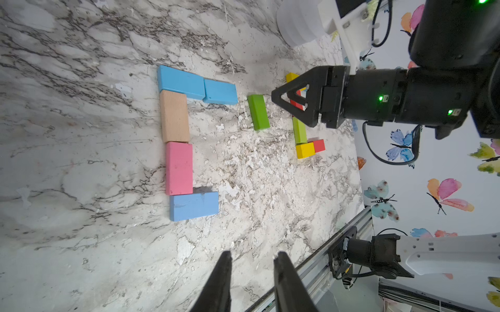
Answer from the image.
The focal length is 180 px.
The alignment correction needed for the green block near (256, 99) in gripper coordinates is 0.8cm to the right and 3.5cm up.
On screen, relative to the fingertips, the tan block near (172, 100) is higher.
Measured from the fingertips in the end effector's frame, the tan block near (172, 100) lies 10.0cm to the left, 5.0cm up and 16.7cm forward.
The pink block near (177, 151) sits 16.1cm from the gripper's fingertips.
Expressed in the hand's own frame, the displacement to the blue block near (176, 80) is 9.8cm to the left, 7.1cm up and 18.3cm forward.
